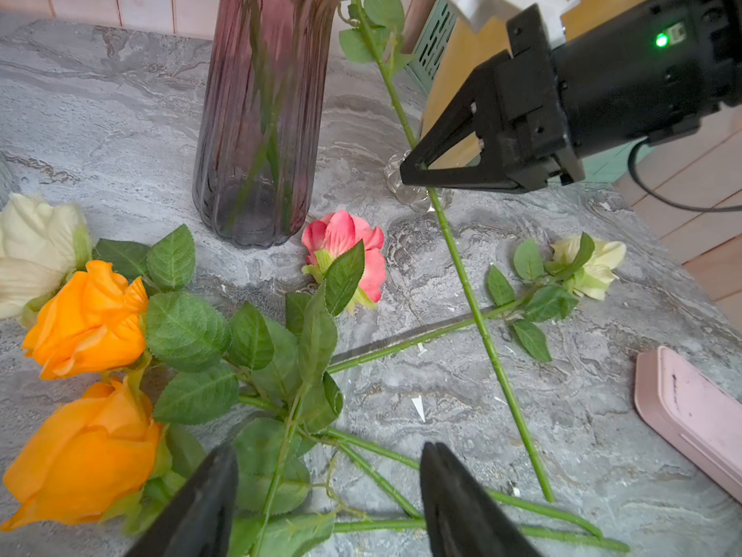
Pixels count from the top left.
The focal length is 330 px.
To aim the arm at the purple vase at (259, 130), jog it 4.5cm left and 6.5cm up.
The TCP must translate sideways to align with the pink rose, by 0.3cm right.
Depth aside, aligning with the leafy green flower stem at (410, 523) needs a move of 5.6cm right and 15.9cm down.
The photo places the leafy green flower stem at (410, 523) at a depth of 22.5cm.
The lateral correction needed for the pink case at (699, 418) is to the right.
Moving straight along its axis, the tool tip reaches the level of the purple vase after 16.8cm.
